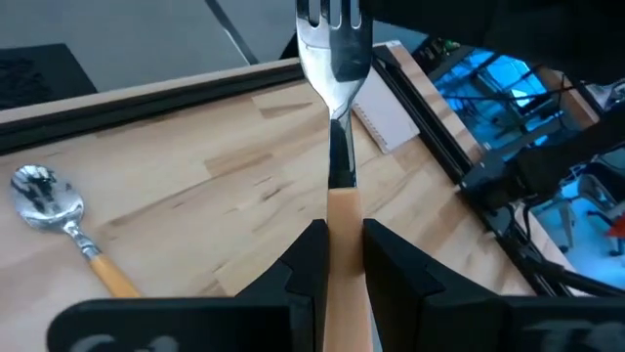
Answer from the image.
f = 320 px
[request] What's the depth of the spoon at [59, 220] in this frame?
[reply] 0.271 m
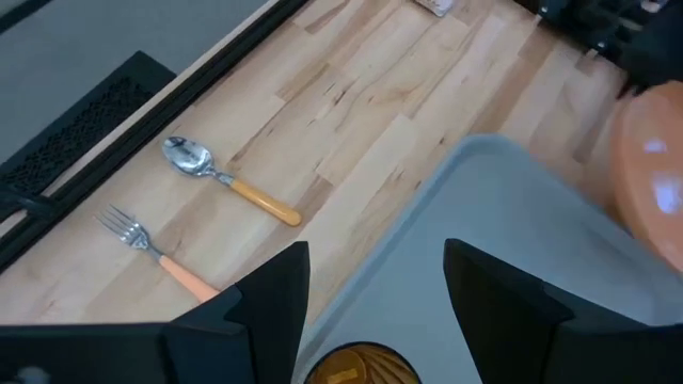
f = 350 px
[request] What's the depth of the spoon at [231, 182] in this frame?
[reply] 0.434 m
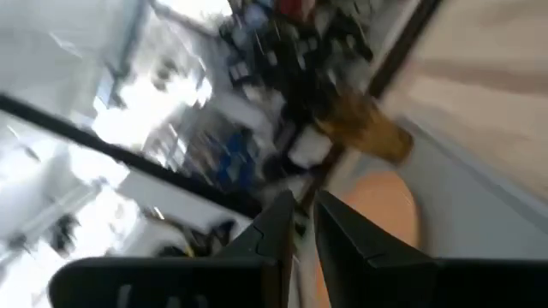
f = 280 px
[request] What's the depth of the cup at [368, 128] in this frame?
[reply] 0.453 m
